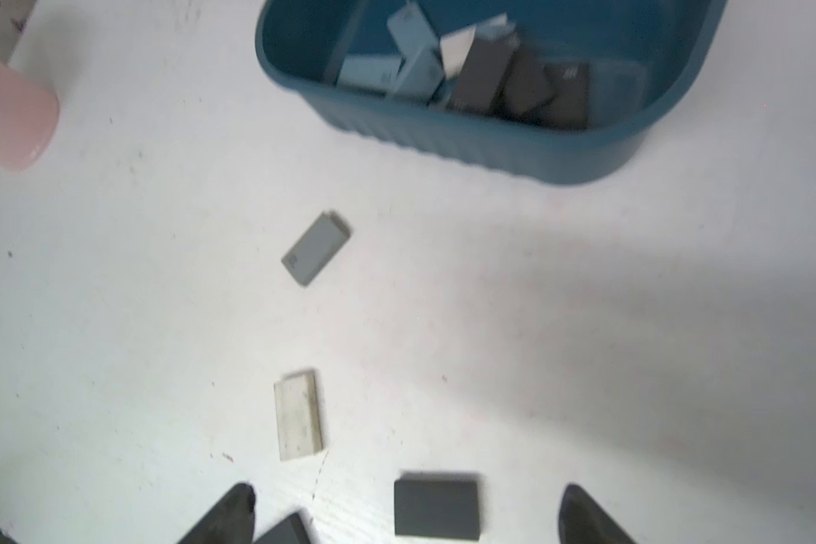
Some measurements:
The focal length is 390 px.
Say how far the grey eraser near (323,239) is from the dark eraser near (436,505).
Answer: Approximately 16.6 cm.
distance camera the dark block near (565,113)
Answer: Depth: 22.6 cm.
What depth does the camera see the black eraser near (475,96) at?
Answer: Somewhere near 22.2 cm.
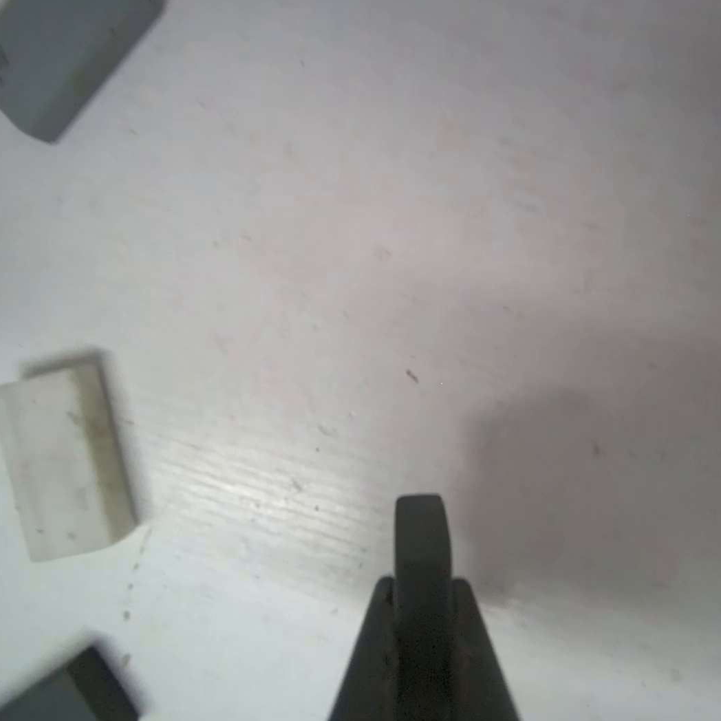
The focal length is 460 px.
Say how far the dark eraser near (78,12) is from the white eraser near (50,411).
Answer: Approximately 9.1 cm.
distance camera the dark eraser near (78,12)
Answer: Depth: 11.2 cm.
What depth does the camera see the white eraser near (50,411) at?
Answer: Somewhere near 11.6 cm.
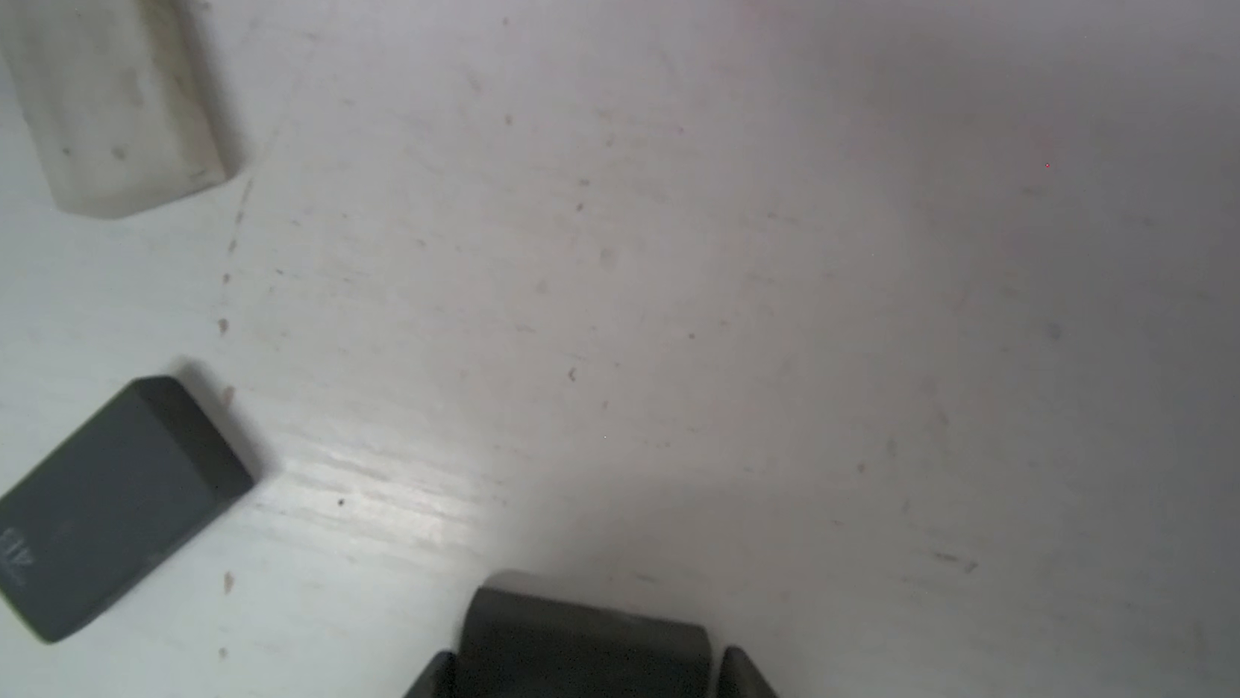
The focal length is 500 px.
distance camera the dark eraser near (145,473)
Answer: Depth: 8.5 cm.
